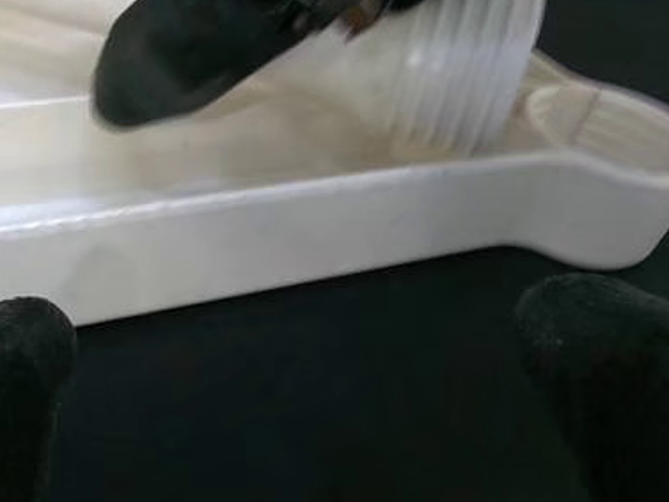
checking depth order, point (613, 325) or point (550, 258) nearer the camera?
Point (613, 325).

Looking at this photo, what's the depth of point (66, 376)?
Around 3.6 in.

How far apart are point (66, 376) and point (550, 258) in real space, point to point?
Around 7.6 in.

Tell me the distance between point (188, 201) and point (18, 495).
Around 4.8 in.

